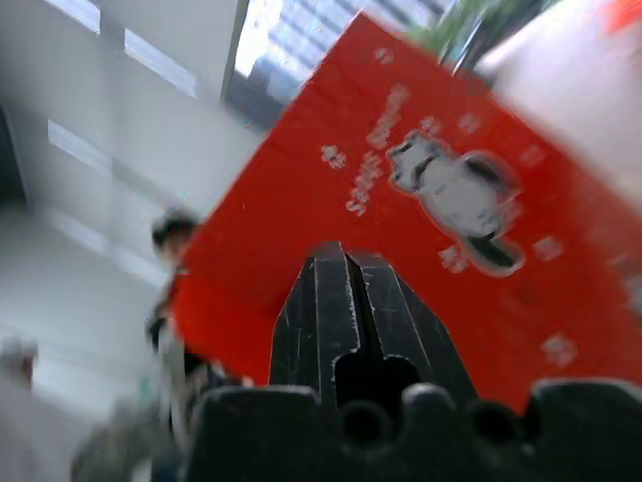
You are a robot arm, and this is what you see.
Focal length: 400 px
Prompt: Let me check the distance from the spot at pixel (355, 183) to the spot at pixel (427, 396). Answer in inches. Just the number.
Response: 4.0

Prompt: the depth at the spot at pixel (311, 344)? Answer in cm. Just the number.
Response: 6.4

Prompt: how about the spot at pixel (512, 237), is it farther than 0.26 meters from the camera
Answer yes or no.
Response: no

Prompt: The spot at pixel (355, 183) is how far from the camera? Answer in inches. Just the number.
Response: 6.0

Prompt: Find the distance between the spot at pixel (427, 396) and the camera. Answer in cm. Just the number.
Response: 6.3

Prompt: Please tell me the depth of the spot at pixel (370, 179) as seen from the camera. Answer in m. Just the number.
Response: 0.154

